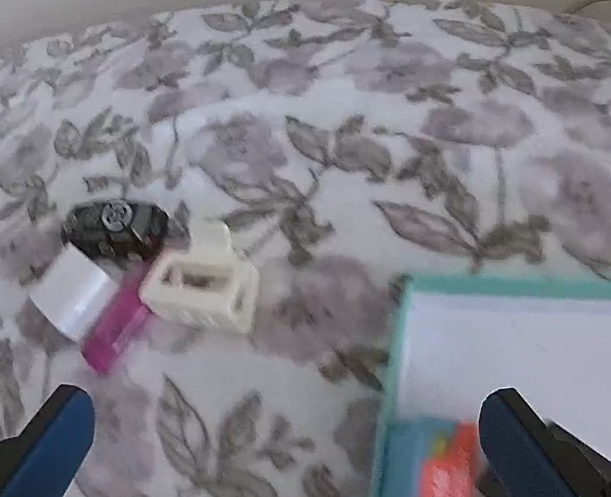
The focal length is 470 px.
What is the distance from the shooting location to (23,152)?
1.150 ft

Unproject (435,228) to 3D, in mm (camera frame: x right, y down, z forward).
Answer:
(70, -11, 243)

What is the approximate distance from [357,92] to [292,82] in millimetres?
50

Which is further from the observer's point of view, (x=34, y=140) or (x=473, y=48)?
(x=34, y=140)

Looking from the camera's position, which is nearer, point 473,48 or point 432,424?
point 432,424

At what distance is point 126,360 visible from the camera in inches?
9.25

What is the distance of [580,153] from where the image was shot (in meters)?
0.248

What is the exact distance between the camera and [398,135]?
0.272 meters

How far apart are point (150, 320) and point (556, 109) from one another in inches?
11.36

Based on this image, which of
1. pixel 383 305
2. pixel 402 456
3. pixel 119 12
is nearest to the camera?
pixel 402 456

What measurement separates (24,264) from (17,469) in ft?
0.840

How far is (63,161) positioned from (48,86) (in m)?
0.133

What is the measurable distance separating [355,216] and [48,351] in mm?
198

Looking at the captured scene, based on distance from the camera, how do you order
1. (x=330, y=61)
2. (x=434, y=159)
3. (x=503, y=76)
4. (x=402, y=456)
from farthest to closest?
(x=330, y=61), (x=503, y=76), (x=434, y=159), (x=402, y=456)

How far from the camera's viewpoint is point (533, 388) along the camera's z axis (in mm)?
190

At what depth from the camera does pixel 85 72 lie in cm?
39.3

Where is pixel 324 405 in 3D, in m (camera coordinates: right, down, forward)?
(0.009, 0.073, 0.208)

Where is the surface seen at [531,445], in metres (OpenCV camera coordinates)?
(0.045, 0.039, 0.078)

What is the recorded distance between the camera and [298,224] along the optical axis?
0.847 ft

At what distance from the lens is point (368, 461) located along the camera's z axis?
0.626 ft

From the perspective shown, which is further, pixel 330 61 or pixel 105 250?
pixel 330 61

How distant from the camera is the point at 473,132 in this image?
0.271 metres

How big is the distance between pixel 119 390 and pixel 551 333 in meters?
0.222
